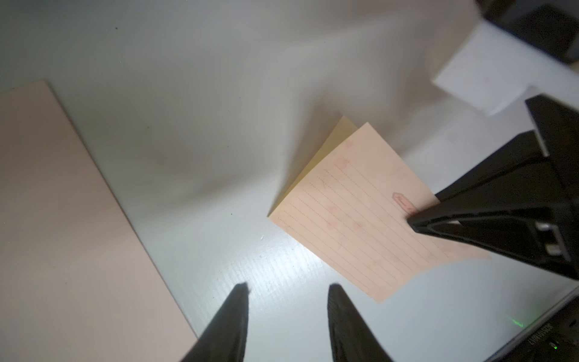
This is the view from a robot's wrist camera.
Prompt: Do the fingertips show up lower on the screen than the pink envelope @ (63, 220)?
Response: Yes

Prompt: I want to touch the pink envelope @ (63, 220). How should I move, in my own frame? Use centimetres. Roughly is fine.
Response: Left 15 centimetres, up 0 centimetres, forward 5 centimetres

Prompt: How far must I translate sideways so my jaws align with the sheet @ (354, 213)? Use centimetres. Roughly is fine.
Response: Right 5 centimetres

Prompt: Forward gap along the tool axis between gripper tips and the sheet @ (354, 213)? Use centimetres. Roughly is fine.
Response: About 8 centimetres

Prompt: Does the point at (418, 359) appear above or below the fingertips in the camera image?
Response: Below

